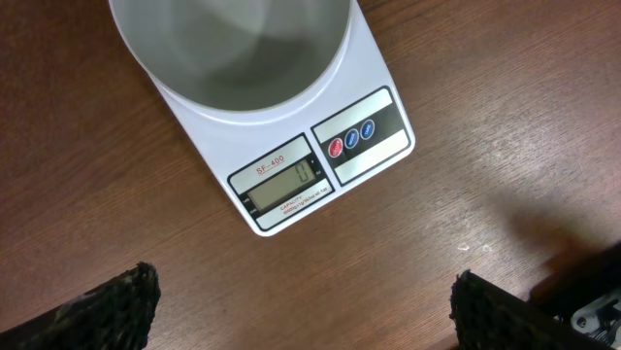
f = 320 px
Seen from the camera, the point at (490, 15) lies at a depth of 0.26 m.
The point at (62, 171) is at a depth of 0.24 m.
Measured from the camera, the point at (546, 63) is 0.28 m away.
The point at (582, 220) appears at a camera distance of 0.32 m.
The camera sees the point at (388, 180) at a depth of 0.28 m.
The 3D distance between the point at (546, 63) and the point at (371, 191) comes to 0.20 m.
Measured from the camera, the point at (24, 80) is 0.22 m away.
As far as I can tell, the point at (371, 191) is 0.28 m from the camera.
